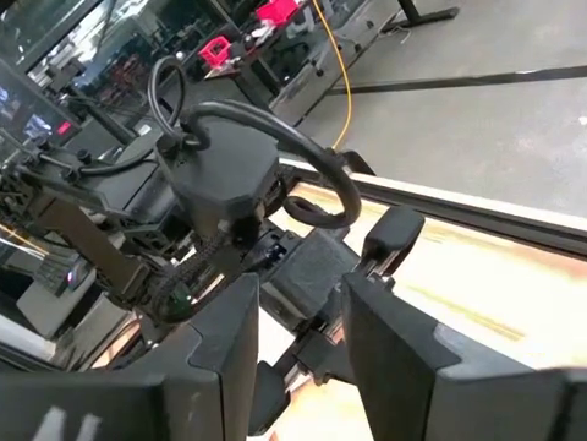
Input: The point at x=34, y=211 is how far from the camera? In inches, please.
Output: About 17.5 inches
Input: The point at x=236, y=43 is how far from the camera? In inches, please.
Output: About 103.0 inches
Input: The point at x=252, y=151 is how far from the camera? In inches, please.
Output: About 10.5 inches
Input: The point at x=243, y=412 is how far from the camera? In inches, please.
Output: About 3.1 inches
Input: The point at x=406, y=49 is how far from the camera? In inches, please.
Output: About 122.5 inches
